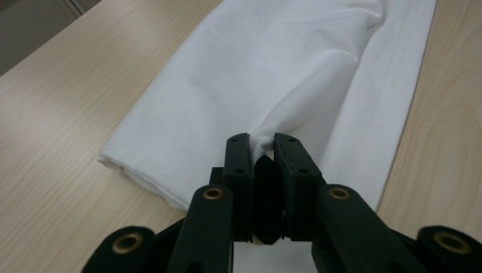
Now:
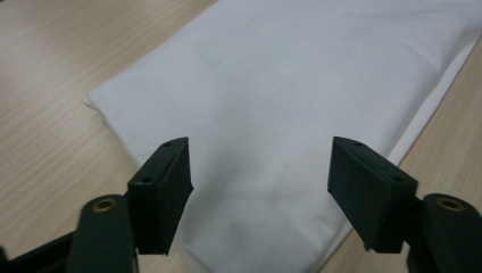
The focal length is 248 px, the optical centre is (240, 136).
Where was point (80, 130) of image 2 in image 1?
[79, 160]
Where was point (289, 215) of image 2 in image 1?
hidden
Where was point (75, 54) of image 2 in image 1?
[69, 102]
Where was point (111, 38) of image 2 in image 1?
[96, 83]
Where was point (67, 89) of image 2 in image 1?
[66, 131]
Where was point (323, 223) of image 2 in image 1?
hidden
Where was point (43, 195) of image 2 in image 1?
[57, 214]
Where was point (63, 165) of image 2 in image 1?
[69, 189]
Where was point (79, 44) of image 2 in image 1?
[71, 94]
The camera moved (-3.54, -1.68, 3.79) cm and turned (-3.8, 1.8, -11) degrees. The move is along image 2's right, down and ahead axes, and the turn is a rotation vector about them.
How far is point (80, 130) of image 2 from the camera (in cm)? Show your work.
Same point in image 1: (79, 160)
Lens distortion: small
Corrected for the turn = (79, 160) rotated by (3.8, -1.8, 11) degrees = (68, 111)
Parallax in y = 111 - 130 = -19 px
Pixels from centre = 111 - 136 = -25 px
Depth = (focal length * move down - pixels from centre * move ahead) / parallax = (248 * (-1.68) - (-25) * 3.79) / (-19) = (-416.64 - (-94.75)) / (-19) = -321.89 / (-19) = 16.9 cm
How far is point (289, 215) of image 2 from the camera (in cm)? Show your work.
Same point in image 1: hidden, so can't triangulate
Depth: about 11.9 cm
